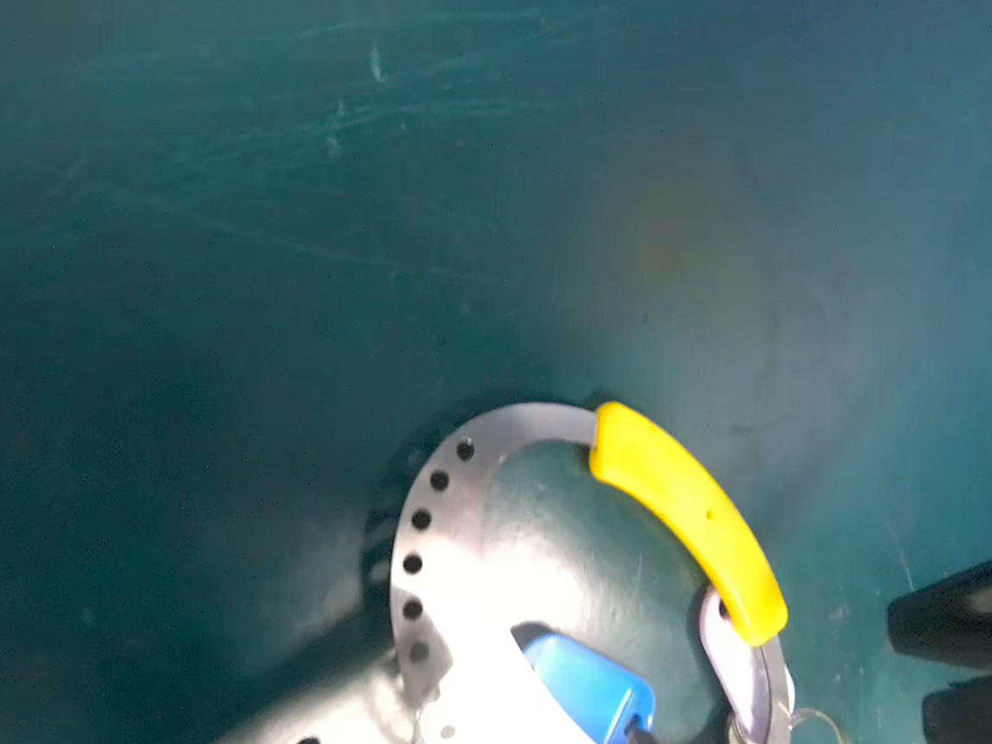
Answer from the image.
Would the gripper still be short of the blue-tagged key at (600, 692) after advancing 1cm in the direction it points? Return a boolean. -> True
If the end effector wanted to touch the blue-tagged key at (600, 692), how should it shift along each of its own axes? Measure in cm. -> Go 2.9cm to the right, 2.7cm down and 3.0cm forward.
